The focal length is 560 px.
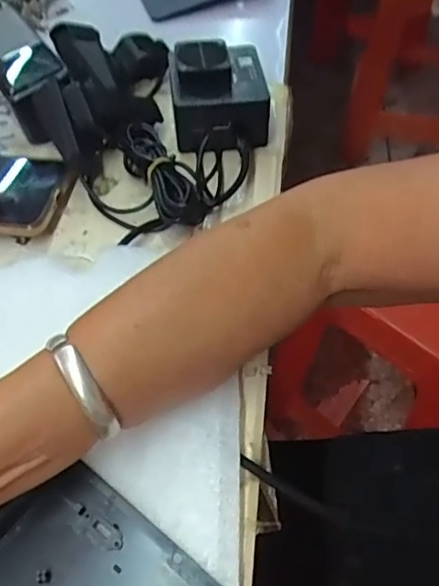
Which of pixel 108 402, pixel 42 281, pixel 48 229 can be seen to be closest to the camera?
pixel 108 402

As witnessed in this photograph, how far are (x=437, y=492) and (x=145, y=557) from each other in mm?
300

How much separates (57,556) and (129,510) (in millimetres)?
38

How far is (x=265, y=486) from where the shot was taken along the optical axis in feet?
0.96

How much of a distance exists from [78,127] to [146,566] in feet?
0.95

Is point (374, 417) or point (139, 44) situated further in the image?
point (374, 417)

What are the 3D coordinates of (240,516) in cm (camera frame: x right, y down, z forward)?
(1.0, 10.9, 27.6)

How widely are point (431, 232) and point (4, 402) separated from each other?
0.629 feet

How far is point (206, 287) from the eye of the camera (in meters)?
0.27

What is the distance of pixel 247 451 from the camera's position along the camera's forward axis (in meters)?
0.30

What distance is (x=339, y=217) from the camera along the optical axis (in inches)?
10.55

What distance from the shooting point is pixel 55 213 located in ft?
1.30

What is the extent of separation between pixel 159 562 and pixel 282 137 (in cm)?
32.0

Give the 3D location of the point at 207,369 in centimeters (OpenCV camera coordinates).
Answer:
(-0.6, 3.8, 28.1)

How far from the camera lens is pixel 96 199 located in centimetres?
40.3

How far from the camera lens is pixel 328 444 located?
0.53 metres

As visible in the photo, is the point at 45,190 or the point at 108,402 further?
the point at 45,190

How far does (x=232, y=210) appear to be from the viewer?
409mm

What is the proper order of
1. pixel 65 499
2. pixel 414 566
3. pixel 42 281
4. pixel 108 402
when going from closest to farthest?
pixel 108 402, pixel 65 499, pixel 42 281, pixel 414 566

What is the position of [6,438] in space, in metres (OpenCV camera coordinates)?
(-0.089, 0.060, 0.234)

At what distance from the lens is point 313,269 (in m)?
0.28

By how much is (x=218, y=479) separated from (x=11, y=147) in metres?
0.32

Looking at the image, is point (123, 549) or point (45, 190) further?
point (45, 190)
